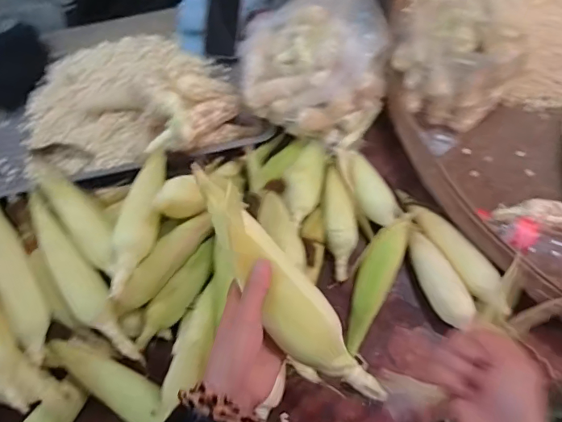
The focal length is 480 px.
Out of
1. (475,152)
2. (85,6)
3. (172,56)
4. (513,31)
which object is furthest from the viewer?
(85,6)

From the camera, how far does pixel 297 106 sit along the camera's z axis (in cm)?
83.6

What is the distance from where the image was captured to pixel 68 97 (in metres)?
0.982

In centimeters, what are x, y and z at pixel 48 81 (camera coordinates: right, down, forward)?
(-48.9, -27.2, 101.2)

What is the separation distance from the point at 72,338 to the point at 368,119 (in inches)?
23.98

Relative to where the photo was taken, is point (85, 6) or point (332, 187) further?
point (85, 6)

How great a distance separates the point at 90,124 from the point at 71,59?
19.0 centimetres

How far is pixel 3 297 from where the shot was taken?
66.0cm

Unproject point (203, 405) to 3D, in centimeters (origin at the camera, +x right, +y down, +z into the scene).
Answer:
(-6.0, 15.0, 36.9)

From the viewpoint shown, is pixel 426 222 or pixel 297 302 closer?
pixel 297 302

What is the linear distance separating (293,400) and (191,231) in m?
0.291

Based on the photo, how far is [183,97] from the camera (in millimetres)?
831

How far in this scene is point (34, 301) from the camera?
680 mm

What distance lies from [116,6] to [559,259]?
141.1 cm

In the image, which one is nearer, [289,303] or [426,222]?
[289,303]

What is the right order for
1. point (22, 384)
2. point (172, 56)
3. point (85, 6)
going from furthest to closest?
1. point (85, 6)
2. point (172, 56)
3. point (22, 384)

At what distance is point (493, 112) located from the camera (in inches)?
37.47

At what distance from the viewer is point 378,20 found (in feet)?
2.593

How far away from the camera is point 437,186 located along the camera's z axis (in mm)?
783

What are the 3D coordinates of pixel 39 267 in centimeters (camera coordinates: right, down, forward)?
(-35.4, 8.3, 70.4)

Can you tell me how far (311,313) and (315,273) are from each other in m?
0.343

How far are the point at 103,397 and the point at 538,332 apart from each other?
675 millimetres

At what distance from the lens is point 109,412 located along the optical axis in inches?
28.30
